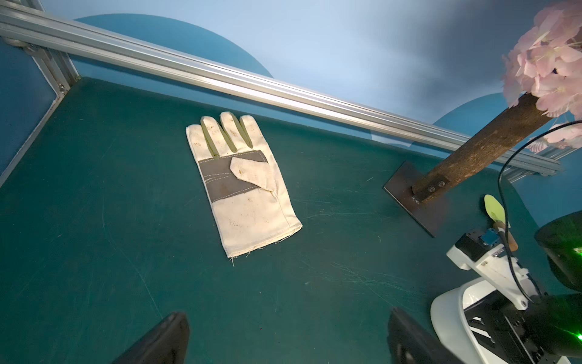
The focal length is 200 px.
How far away does the beige work glove at pixel (242, 186) sit from the point where this was shot (cm)? Use a full sentence.
Answer: The camera depth at the beige work glove at pixel (242, 186) is 33.4 centimeters.
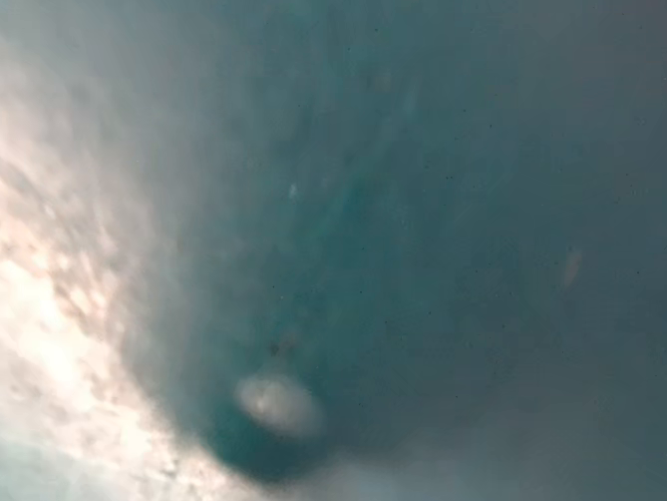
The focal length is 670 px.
How far away does point (295, 55) sit from the point where this was shot (cm)? Tell me briefly.
Answer: The camera depth at point (295, 55) is 9.4 centimeters.
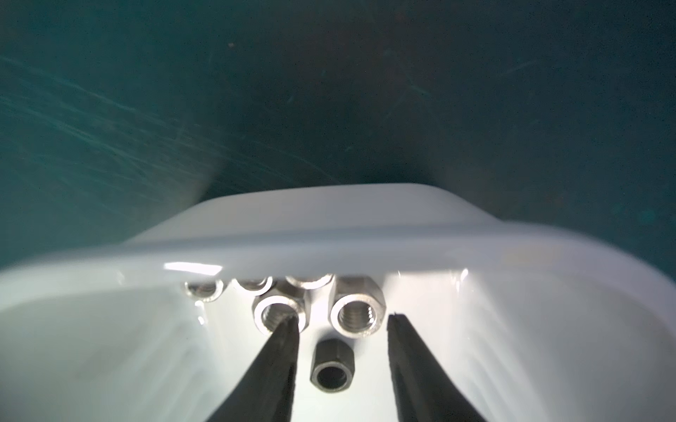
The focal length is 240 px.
How far away does the dark nut at pixel (332, 368) sit from the point where this was shot (cm)? Use a full sentence.
Answer: The camera depth at the dark nut at pixel (332, 368) is 11.4 centimeters.
